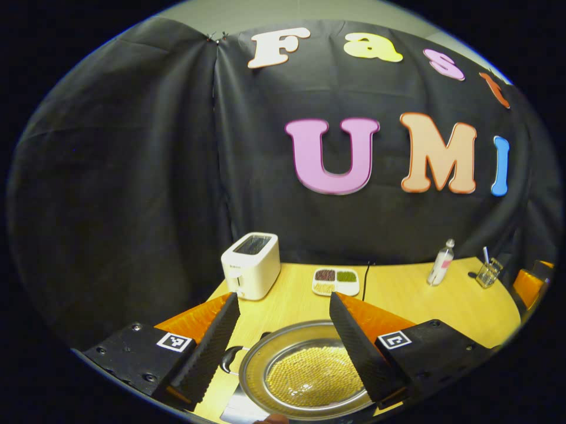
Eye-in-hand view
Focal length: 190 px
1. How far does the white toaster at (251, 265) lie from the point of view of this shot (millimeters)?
465
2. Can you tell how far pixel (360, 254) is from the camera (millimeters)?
641
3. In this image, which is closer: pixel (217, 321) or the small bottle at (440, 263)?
pixel (217, 321)
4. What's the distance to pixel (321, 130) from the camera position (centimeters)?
55.3
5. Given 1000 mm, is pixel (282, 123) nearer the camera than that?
yes
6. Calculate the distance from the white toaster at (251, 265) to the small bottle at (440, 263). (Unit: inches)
23.9
